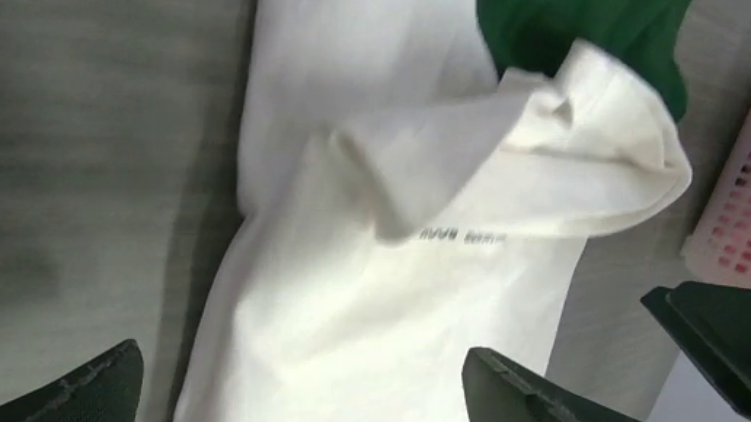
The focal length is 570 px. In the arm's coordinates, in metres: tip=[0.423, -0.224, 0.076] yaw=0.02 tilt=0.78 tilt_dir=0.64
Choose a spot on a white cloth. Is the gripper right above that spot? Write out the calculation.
White cloth: at (491, 205)
Where the gripper would land: (236, 303)
Error right in the picture: about 0.102 m
Error up in the picture: about 0.014 m
Picture right, in the arm's axes = (cos(yaw), sin(yaw)) = (cos(0.02), sin(0.02)) = (1.000, 0.020)
Picture up, in the arm's axes = (-sin(yaw), cos(yaw)) = (-0.020, 1.000)
Move = error right * picture right + error up * picture up = 0.102 * (1.000, 0.020) + 0.014 * (-0.020, 1.000) = (0.102, 0.016) m
Goal = tip + move = (0.423, -0.224) + (0.102, 0.016) = (0.525, -0.208) m
Distance to move = sqrt(0.102^2 + 0.016^2) = 0.103 m
Lined up (within 0.02 m)? 0.103 >= 0.02, so no
